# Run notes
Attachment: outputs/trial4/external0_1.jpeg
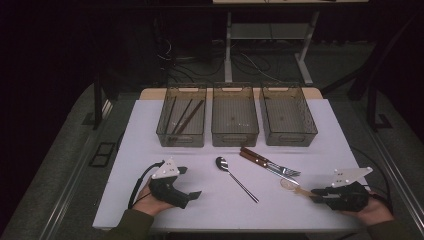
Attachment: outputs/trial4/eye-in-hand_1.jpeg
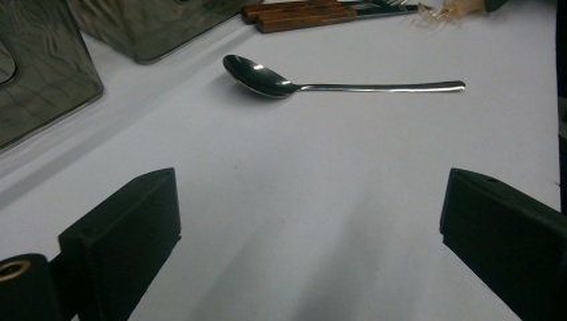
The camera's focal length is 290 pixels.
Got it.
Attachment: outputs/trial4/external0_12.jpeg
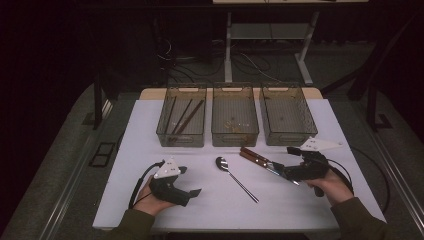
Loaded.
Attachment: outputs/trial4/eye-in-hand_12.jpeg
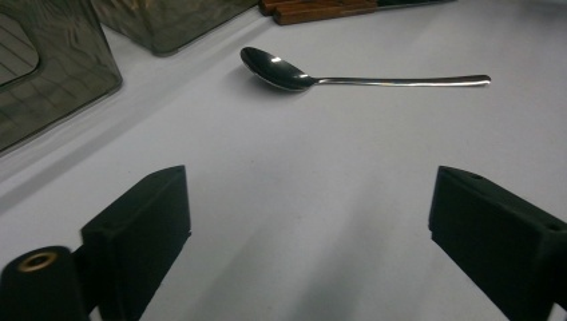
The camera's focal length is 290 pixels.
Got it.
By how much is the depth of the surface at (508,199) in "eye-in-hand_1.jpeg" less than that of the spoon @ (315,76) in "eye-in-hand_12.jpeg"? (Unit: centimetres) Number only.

14.0

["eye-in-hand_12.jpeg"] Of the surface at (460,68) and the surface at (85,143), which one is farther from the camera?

surface at (460,68)

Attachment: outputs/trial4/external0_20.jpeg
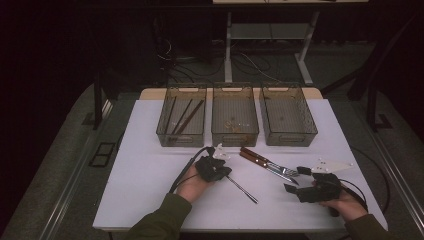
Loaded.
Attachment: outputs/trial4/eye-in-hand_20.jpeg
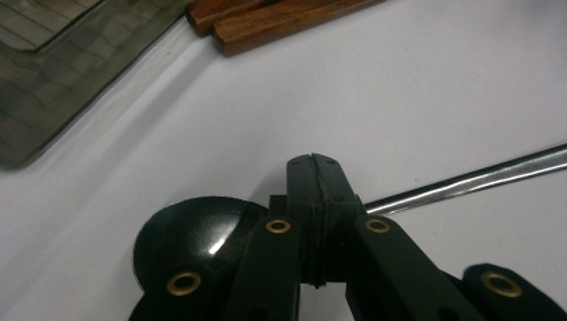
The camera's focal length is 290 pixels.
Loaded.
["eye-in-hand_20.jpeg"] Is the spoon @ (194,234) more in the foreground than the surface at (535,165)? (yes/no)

yes

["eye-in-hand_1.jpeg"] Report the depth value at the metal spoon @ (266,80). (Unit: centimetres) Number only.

19.0

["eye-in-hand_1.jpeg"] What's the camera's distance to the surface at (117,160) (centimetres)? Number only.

15.3

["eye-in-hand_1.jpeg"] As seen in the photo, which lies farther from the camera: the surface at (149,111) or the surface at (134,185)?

surface at (149,111)

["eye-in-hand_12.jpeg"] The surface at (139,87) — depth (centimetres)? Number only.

18.3

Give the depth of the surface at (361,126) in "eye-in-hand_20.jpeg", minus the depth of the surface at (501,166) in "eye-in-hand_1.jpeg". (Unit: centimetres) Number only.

-5.6

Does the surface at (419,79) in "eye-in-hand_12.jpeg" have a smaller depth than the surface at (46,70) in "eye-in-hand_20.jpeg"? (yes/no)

no

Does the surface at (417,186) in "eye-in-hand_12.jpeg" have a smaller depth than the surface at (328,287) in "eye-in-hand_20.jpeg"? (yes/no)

no

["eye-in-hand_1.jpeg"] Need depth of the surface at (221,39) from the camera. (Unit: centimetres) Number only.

23.3

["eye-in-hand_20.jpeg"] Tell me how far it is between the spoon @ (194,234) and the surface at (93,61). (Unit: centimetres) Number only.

8.7

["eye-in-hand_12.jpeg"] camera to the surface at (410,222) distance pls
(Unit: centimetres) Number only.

14.5

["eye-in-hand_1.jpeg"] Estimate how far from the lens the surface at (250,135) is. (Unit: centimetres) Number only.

17.4

